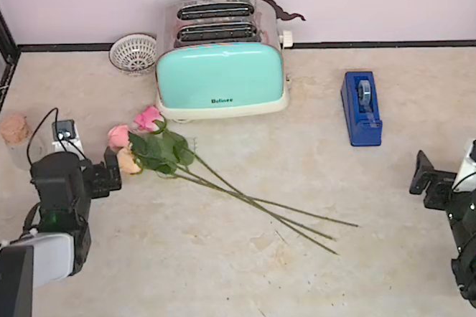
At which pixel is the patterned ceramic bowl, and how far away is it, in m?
(132, 52), 1.193 m
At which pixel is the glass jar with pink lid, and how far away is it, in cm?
(14, 125), 95.2 cm
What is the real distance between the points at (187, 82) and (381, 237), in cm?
46.5
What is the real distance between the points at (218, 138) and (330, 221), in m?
0.279
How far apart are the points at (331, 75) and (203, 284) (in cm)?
54.1
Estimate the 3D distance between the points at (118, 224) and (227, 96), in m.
0.325
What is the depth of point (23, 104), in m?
1.124
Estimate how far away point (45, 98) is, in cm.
113.7
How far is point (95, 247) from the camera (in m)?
0.929
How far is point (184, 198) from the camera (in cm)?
98.7
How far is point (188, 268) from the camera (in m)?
0.898
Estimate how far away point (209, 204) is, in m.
0.974
